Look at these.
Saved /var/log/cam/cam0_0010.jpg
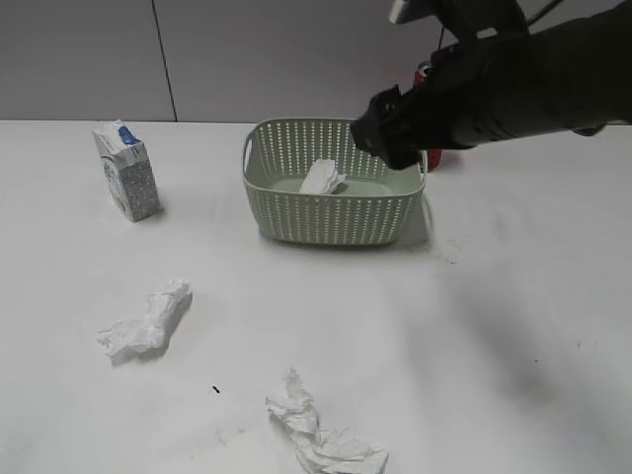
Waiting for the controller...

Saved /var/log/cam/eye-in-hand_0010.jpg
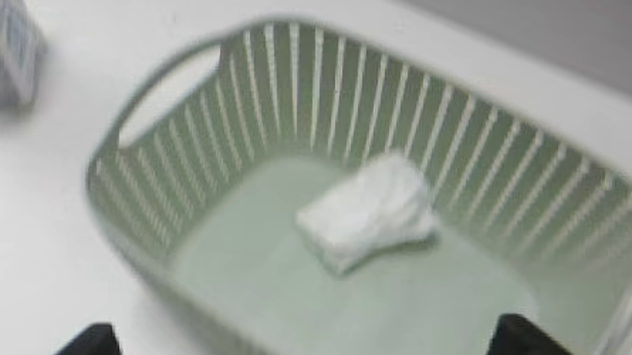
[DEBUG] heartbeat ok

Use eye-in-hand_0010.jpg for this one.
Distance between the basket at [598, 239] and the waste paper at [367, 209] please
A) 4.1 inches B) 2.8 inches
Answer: A) 4.1 inches
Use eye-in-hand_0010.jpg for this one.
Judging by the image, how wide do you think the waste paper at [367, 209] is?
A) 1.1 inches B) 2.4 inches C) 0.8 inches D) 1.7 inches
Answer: D) 1.7 inches
